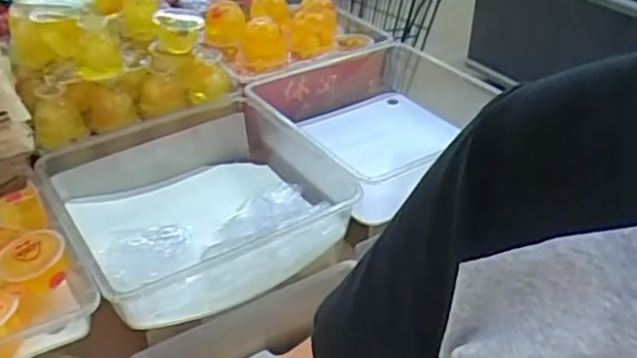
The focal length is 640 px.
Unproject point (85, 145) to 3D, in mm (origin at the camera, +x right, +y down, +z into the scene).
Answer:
(-300, -43, 817)

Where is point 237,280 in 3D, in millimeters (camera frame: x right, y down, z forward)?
(-87, 108, 676)

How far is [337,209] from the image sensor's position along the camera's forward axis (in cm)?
72.5

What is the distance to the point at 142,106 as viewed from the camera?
3.023ft

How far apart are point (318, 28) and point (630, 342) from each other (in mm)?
1015

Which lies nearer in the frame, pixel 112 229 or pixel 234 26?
pixel 112 229

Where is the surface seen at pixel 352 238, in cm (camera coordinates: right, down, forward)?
(4.2, 7.6, 80.3)

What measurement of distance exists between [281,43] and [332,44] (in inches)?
4.28

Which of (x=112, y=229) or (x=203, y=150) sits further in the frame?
(x=203, y=150)

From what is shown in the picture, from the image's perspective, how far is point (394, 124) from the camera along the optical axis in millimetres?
1020

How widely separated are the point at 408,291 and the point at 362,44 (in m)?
0.91

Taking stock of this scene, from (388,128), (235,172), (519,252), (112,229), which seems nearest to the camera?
(519,252)

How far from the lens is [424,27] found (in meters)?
2.00

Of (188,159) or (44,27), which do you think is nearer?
(44,27)

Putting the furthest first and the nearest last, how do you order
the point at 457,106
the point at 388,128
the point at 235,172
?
the point at 457,106 > the point at 388,128 > the point at 235,172

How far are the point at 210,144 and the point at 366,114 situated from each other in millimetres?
273

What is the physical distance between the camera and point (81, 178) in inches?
32.45

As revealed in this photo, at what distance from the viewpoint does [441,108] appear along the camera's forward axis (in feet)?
3.87

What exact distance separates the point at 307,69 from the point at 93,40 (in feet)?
1.11

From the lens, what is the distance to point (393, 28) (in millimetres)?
2030

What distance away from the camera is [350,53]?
3.580 feet

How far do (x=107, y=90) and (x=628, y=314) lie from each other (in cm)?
77.1

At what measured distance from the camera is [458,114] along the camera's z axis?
1.18 m
